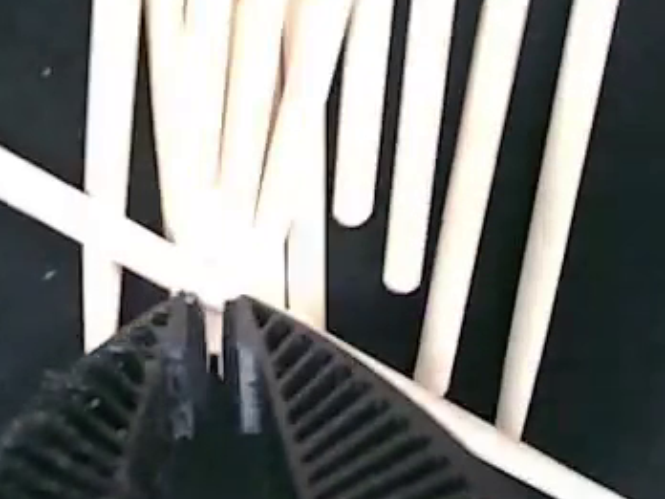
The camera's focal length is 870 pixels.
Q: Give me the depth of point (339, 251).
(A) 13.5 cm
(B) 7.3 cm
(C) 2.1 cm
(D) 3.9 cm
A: (A) 13.5 cm
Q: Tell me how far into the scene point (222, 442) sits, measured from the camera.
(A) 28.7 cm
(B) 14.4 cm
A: (B) 14.4 cm
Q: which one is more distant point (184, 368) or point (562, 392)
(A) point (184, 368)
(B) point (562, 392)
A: (B) point (562, 392)
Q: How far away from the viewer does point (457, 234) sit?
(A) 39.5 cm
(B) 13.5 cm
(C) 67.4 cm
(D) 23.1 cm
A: (B) 13.5 cm
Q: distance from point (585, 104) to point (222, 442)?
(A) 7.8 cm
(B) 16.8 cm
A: (A) 7.8 cm
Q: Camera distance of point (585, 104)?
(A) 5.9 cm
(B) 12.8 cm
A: (B) 12.8 cm
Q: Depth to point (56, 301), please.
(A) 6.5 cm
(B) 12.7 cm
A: (B) 12.7 cm
